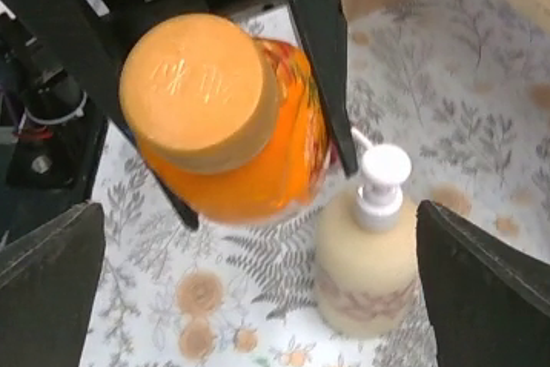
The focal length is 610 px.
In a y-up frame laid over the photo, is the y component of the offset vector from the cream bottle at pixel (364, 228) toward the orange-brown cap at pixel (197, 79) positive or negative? positive
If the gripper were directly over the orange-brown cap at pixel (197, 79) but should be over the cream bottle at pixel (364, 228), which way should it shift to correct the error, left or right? right
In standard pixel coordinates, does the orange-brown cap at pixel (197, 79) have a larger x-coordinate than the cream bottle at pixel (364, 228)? no
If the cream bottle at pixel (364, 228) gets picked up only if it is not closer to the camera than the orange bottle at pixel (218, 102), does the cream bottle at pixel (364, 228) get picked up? yes
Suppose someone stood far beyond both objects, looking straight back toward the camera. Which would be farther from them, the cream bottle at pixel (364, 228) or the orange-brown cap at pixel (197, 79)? the orange-brown cap
